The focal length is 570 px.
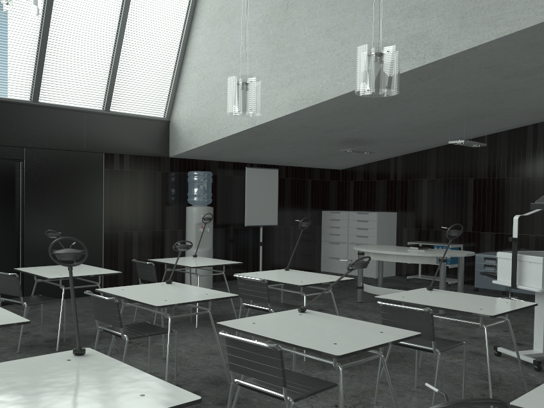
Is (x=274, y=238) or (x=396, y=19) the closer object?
(x=396, y=19)

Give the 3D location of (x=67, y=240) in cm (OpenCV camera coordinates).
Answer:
(-272, 49, 752)

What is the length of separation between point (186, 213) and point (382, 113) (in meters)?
3.28

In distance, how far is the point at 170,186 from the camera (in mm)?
8603

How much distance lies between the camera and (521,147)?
28.8ft

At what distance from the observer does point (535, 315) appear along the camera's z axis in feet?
16.2

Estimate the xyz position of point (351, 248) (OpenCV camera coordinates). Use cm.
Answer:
(145, 82, 1040)

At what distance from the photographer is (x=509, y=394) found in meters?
4.05

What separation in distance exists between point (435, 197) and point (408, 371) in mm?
5748

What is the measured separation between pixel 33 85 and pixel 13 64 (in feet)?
1.14

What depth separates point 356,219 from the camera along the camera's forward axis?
10322 mm

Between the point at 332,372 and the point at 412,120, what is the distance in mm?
4291

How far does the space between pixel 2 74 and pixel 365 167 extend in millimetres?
6539

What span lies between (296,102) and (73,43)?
9.88 ft

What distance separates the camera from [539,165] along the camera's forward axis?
8600 mm

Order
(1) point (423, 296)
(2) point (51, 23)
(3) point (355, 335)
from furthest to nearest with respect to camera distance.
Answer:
(2) point (51, 23), (1) point (423, 296), (3) point (355, 335)

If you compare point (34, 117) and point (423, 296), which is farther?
point (34, 117)

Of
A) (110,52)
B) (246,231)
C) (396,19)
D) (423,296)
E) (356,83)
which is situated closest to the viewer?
(423,296)

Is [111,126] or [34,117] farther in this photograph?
[111,126]

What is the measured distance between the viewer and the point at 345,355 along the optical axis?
102 inches

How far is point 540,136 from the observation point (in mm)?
8598

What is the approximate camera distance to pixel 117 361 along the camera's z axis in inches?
95.2

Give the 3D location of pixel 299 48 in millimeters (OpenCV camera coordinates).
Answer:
(317, -1814, 6685)
